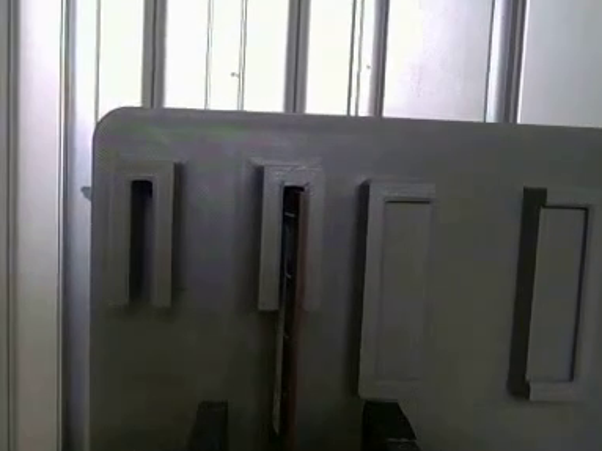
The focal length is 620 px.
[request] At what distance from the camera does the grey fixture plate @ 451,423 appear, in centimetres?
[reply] 18 cm
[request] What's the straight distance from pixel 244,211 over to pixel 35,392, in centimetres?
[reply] 8 cm
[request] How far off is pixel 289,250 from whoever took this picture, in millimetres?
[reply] 160 mm
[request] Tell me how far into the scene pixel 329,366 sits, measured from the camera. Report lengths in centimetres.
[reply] 17 cm
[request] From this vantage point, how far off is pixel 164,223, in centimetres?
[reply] 15 cm
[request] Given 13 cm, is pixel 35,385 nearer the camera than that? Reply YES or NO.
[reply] NO
